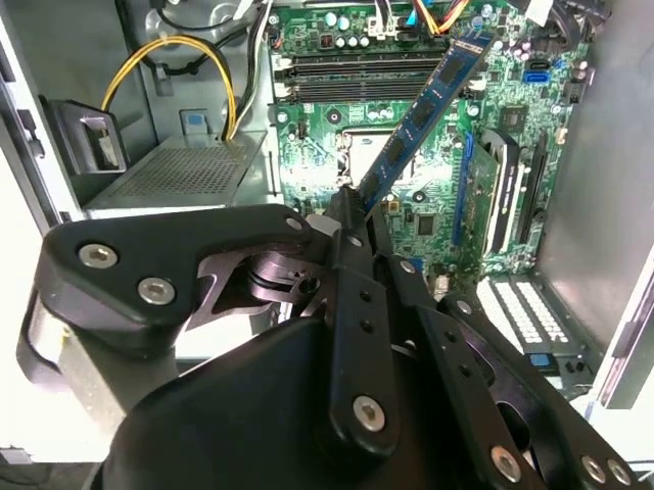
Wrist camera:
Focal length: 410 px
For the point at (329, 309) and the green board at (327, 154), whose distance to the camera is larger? I think the green board at (327, 154).
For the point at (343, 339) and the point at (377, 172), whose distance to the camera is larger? I think the point at (377, 172).
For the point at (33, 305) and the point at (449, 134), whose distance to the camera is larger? I think the point at (449, 134).
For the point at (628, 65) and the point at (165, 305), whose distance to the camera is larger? I think the point at (628, 65).
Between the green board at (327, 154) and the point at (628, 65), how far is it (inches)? Just about 8.7 inches.
